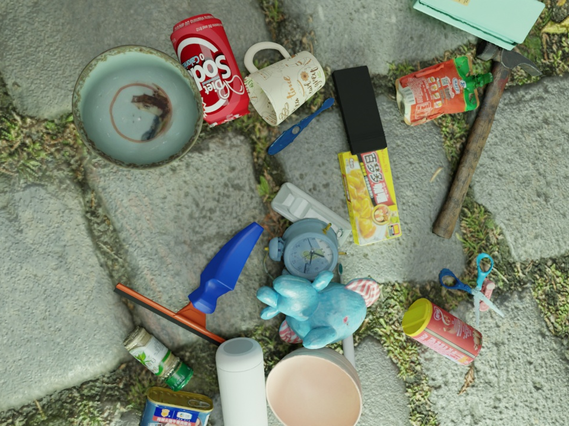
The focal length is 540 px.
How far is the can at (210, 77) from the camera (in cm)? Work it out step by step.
Edge pixels: (190, 17), (230, 120)
Real size ≈ 15.6 cm
Size in pixels = √((230 - 190)² + (120 - 17)²) = 110 px
Distance = focal length · real size / size in pixels = 540 · 15.6 / 110 = 76.6 cm
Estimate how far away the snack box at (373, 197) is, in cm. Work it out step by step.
Edge pixels: (362, 153), (379, 241)
Real size ≈ 14.4 cm
Size in pixels = √((379 - 362)² + (241 - 153)²) = 90 px
Distance = focal length · real size / size in pixels = 540 · 14.4 / 90 = 86.4 cm
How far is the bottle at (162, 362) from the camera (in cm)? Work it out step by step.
Edge pixels: (128, 334), (187, 383)
Real size ≈ 11.3 cm
Size in pixels = √((187 - 128)² + (383 - 334)²) = 77 px
Distance = focal length · real size / size in pixels = 540 · 11.3 / 77 = 79.2 cm
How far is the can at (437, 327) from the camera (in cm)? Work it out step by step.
Edge pixels: (405, 311), (477, 355)
Real size ≈ 14.0 cm
Size in pixels = √((477 - 405)² + (355 - 311)²) = 84 px
Distance = focal length · real size / size in pixels = 540 · 14.0 / 84 = 90.0 cm
